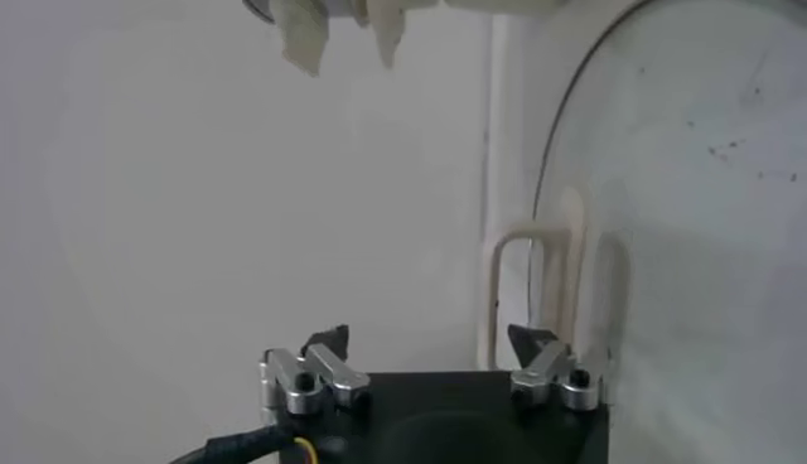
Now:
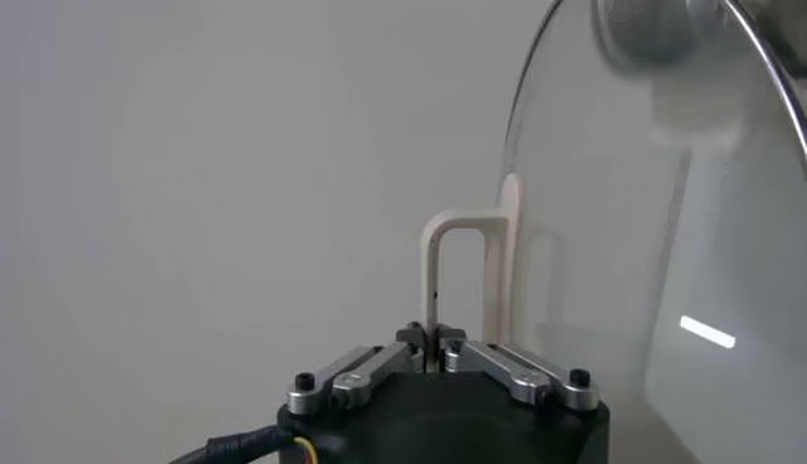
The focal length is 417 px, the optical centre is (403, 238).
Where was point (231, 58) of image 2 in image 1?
[80, 68]
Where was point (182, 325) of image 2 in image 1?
[46, 321]
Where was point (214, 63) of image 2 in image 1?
[66, 73]
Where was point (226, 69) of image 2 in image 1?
[76, 78]
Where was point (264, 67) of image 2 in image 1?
[110, 75]
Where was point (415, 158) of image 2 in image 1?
[251, 151]
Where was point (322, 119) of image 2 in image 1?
[165, 119]
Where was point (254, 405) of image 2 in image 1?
[121, 398]
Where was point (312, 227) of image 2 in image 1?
[164, 219]
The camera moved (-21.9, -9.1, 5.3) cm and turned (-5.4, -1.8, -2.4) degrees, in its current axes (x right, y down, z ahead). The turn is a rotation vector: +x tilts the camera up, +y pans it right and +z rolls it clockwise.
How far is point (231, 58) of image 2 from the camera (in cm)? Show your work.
In image 1: (80, 68)
Lens distortion: small
Corrected for the turn = (80, 68) rotated by (5.4, 1.8, 2.4) degrees = (95, 11)
Disparity in x = 95 - 231 = -136 px
Pixels from centre = 95 - 403 = -308 px
Depth = (focal length · move right - pixels from centre · move ahead) / disparity = (417 · (-21.9) - (-308) · 5.3) / (-136) = (-9132.3 - (-1632.4)) / (-136) = -7499.9 / (-136) = 55.1 cm
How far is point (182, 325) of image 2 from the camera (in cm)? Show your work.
In image 1: (46, 321)
Lens distortion: small
Corrected for the turn = (46, 321) rotated by (5.4, 1.8, 2.4) degrees = (70, 265)
Disparity in x = 70 - 182 = -112 px
Pixels from centre = 70 - 403 = -333 px
Depth = (focal length · move right - pixels from centre · move ahead) / disparity = (417 · (-21.9) - (-333) · 5.3) / (-112) = (-9132.3 - (-1764.9)) / (-112) = -7367.4 / (-112) = 65.8 cm
